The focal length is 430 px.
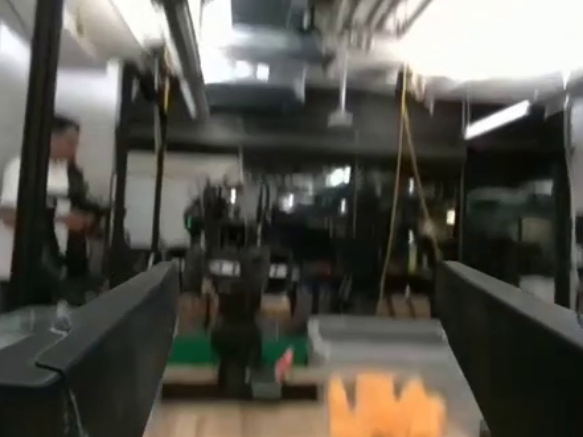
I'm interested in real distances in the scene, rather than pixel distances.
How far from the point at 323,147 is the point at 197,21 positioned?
223.6 cm

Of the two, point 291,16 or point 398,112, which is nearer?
point 291,16

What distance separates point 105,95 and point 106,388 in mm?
5179

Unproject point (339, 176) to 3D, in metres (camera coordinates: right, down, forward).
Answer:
(0.559, -0.506, 5.167)

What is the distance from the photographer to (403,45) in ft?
13.002

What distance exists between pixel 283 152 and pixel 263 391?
14.982ft

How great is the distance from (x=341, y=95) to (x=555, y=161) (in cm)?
258.7

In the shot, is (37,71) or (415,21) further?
(415,21)

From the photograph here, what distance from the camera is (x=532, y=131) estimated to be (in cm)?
508.1

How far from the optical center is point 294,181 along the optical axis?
5141 millimetres

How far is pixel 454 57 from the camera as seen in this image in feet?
13.498

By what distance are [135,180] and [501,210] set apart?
4285 millimetres

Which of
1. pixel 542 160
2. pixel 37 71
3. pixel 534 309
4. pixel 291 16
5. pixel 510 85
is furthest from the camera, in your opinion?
pixel 542 160

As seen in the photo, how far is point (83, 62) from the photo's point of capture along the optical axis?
14.712 ft

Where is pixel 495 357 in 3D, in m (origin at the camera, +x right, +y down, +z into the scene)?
(0.040, 0.027, 0.086)

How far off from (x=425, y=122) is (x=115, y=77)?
363.7 centimetres

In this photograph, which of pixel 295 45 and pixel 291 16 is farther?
pixel 295 45

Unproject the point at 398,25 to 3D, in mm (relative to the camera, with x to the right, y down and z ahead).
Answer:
(895, -1622, 3611)

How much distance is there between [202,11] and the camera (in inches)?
130.01

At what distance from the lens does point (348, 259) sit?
5.024m

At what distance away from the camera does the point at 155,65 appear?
14.625 ft

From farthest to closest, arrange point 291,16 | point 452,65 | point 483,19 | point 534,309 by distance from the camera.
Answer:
point 452,65 > point 483,19 > point 291,16 > point 534,309

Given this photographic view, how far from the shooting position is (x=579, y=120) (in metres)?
4.625
